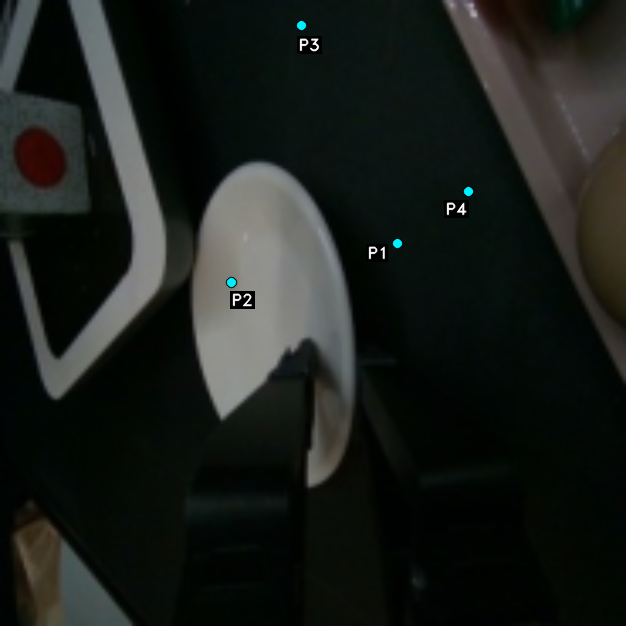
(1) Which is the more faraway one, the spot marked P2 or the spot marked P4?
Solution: the spot marked P2
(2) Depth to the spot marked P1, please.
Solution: ~131 millimeters
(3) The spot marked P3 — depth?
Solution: ~144 millimeters
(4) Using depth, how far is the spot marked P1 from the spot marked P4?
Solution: ~26 millimeters
